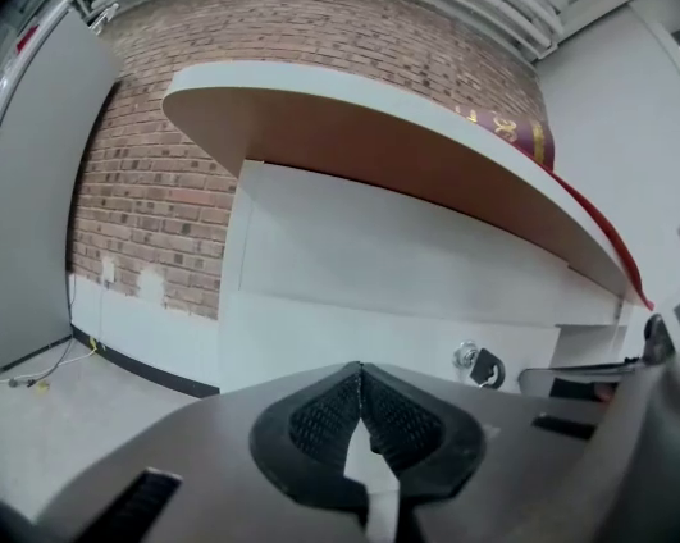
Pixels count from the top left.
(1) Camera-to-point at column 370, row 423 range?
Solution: 9.3 centimeters
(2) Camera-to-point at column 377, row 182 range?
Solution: 10.4 centimeters
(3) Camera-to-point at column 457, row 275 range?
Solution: 11.9 centimeters
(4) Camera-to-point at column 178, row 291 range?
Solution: 64.0 centimeters
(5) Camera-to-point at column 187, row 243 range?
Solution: 62.5 centimeters
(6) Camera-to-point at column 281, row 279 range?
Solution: 10.9 centimeters
